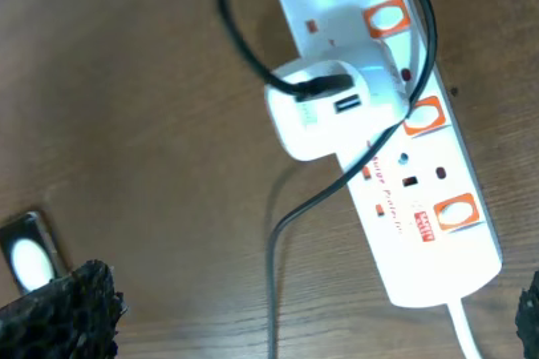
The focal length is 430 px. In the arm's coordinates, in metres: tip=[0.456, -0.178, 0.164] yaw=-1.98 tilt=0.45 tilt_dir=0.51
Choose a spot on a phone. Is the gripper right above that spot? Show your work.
Phone: at (37, 265)
Spot straight below the gripper: (423, 155)
Gap right in the image ≈ -0.352 m
Gap up in the image ≈ -0.139 m
Image right, in the arm's axes = (cos(yaw), sin(yaw)) = (cos(-1.98), sin(-1.98)) = (-0.398, -0.917)
Image up, in the arm's axes = (-sin(yaw), cos(yaw)) = (0.917, -0.398)
Move = gap right · image right + gap up · image up = -0.352 · (-0.398, -0.917) + (-0.139) · (0.917, -0.398) = (0.013, 0.378) m
Goal = tip + move = (0.456, -0.178) + (0.013, 0.378) = (0.469, 0.200) m
Length of the move = √(0.013² + 0.378²) = 0.378 m
Lined up (within 0.02 m)? 0.378 ≥ 0.02, so no
